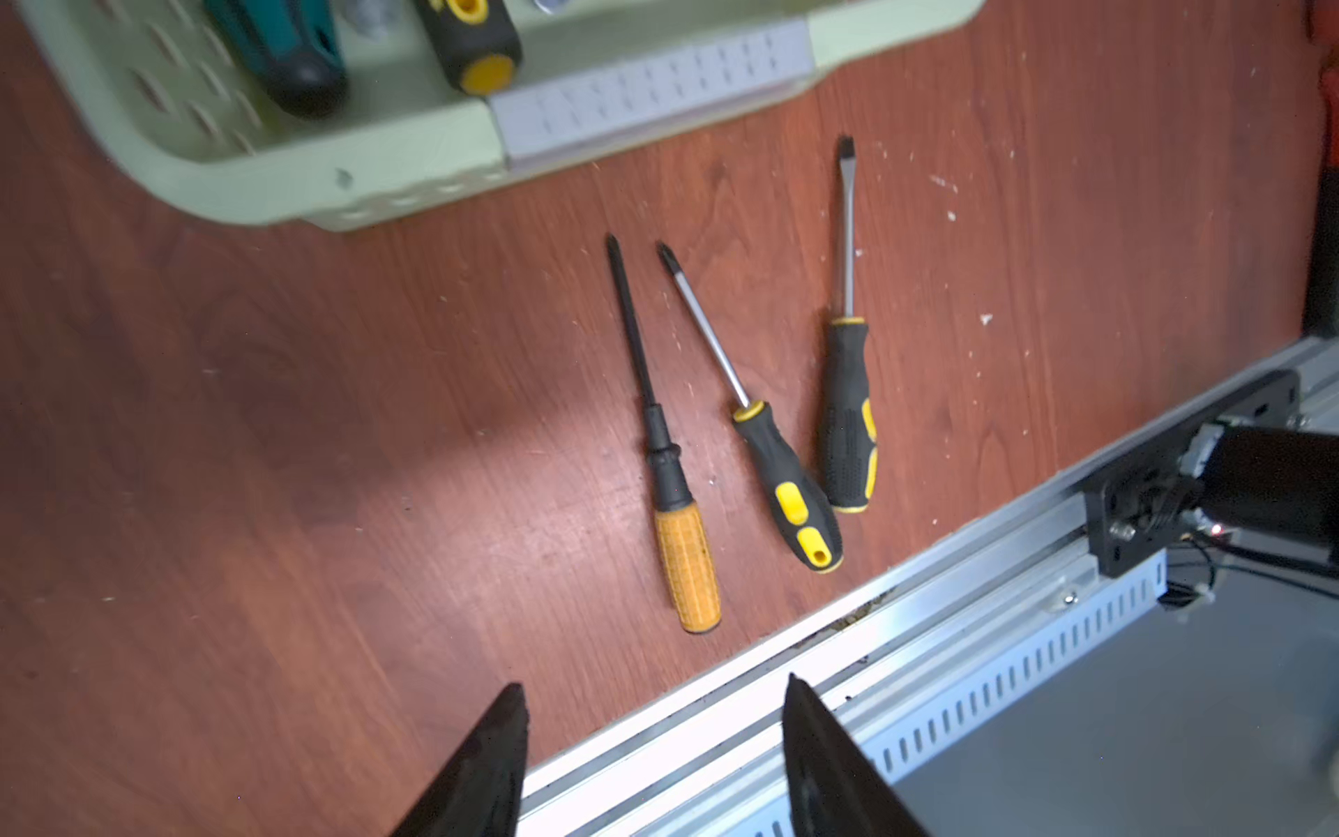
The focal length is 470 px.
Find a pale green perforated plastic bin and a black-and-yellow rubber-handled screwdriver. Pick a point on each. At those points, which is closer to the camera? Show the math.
Pale green perforated plastic bin: pixel (634, 71), depth ≈ 10.2 cm
Black-and-yellow rubber-handled screwdriver: pixel (802, 510), depth ≈ 21.1 cm
Depths: 10.2 < 21.1
Closer to the camera: pale green perforated plastic bin
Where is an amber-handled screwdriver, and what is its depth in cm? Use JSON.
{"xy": [685, 553], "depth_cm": 19.9}
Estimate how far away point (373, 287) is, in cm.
16.7
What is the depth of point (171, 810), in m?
0.176
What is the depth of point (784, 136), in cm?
20.1
